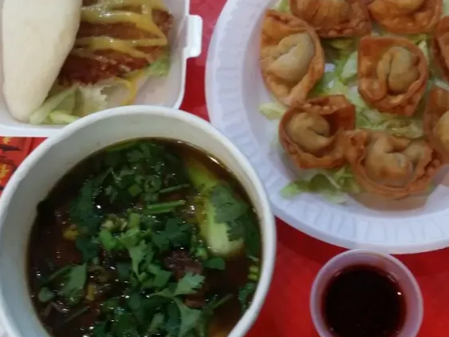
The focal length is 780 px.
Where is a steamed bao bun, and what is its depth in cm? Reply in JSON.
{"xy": [38, 25], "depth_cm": 47.9}
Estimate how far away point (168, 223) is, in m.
0.381
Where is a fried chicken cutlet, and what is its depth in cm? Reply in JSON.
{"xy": [116, 25], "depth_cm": 51.6}
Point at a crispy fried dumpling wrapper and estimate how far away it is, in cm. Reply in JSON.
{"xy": [390, 163], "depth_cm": 48.3}
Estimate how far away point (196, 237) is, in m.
0.379
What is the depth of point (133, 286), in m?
0.374
